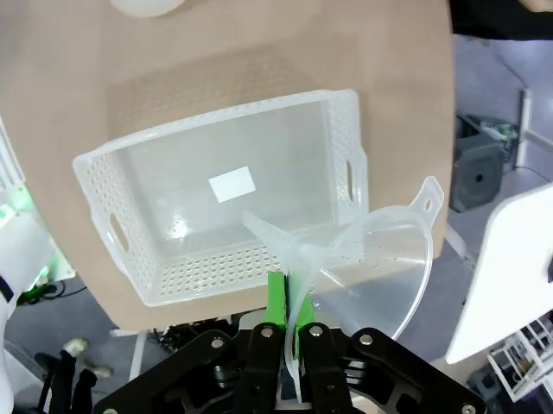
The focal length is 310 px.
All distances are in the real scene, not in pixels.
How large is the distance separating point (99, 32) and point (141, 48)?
0.057 m

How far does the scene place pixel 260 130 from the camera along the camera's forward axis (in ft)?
1.163

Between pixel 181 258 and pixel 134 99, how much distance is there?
229 millimetres

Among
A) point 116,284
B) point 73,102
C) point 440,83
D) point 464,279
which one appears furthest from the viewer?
point 464,279

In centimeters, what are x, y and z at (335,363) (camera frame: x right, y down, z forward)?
(1.7, 4.6, 8.5)

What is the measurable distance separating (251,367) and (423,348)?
9.405 ft

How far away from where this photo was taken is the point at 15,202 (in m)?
0.462

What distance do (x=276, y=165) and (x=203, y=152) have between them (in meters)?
0.090

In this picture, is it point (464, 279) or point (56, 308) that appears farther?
point (464, 279)

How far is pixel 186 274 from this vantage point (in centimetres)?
40.6

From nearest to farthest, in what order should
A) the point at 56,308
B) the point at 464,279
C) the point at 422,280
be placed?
1. the point at 422,280
2. the point at 56,308
3. the point at 464,279

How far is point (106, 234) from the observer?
30.9 centimetres

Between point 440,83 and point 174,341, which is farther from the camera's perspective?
point 174,341

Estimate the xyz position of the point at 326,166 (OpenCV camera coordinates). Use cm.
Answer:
(5.9, -5.8, 38.9)

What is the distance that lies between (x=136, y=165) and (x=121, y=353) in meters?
2.059

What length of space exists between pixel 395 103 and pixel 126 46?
1.066ft

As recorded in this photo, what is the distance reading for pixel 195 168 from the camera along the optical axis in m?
0.367

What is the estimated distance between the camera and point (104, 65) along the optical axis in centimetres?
28.5

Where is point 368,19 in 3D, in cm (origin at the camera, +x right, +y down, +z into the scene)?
(10.2, -21.9, 29.8)

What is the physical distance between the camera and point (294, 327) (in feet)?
0.367

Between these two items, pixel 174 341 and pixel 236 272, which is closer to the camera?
pixel 236 272

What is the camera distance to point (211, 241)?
0.423 meters

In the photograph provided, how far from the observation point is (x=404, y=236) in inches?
6.20
